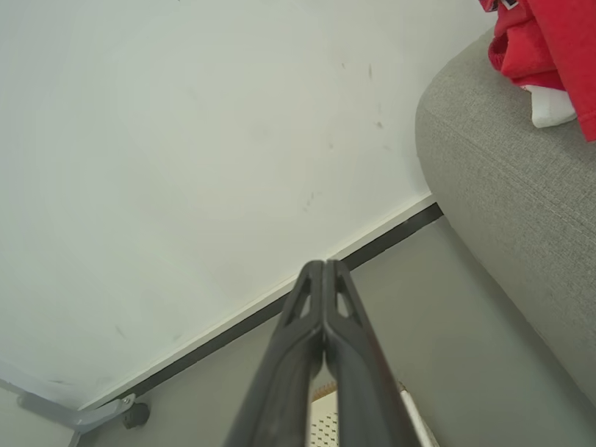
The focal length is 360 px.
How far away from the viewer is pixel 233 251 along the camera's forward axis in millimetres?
761

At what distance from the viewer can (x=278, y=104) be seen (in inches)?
24.35

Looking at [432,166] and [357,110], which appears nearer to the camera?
[432,166]

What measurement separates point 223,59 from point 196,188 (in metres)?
0.23

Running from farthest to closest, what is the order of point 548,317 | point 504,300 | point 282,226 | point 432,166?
point 282,226 > point 504,300 > point 432,166 > point 548,317

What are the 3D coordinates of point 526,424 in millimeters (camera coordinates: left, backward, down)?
(-293, -393, 257)

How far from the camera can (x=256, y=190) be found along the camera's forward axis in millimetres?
693

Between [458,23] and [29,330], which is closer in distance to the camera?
[458,23]

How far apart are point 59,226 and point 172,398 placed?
0.48 meters

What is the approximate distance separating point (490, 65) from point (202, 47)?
1.350 ft

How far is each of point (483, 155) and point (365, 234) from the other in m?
0.43

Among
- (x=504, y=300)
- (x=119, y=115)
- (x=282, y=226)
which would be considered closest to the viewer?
(x=504, y=300)

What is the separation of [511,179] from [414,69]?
377 mm

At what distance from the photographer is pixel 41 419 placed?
0.87 m

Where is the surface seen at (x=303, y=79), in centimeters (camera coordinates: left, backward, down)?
(-1.1, -59.8, -23.2)

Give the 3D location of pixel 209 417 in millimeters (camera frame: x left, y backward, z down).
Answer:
(197, -760, 428)

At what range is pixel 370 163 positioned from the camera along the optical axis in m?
0.67

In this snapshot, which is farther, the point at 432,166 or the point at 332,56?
the point at 332,56

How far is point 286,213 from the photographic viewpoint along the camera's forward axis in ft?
2.36

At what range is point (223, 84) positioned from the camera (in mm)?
602

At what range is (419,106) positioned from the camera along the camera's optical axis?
1.573 feet

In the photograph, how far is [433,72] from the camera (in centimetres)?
59.7

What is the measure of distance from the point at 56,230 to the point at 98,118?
24.8 cm
